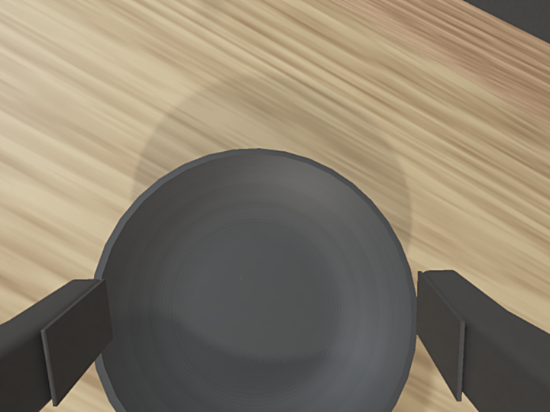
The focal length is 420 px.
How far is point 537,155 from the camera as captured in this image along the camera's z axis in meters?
0.263

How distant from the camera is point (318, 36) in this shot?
0.257 m

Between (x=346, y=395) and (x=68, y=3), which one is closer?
(x=346, y=395)

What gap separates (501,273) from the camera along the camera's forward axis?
0.768 feet

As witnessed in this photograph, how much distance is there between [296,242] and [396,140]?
0.089 meters

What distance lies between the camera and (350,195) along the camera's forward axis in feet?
0.670

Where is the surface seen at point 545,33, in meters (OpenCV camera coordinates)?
(0.880, -0.561, 1.375)

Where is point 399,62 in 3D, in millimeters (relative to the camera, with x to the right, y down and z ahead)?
(78, -90, 264)

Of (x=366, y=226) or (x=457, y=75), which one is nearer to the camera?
(x=366, y=226)

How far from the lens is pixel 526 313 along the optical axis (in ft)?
0.754

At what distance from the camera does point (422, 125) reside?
25.3 cm

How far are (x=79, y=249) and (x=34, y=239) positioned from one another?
20mm

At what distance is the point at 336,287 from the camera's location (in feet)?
0.683

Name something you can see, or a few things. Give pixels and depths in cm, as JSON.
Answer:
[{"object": "bowl", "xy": [256, 292], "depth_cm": 20.1}]

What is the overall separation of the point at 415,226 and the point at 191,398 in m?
0.143

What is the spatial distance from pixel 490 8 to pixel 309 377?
152.6 centimetres

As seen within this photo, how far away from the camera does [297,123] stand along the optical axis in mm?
236

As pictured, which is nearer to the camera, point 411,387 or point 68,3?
point 411,387
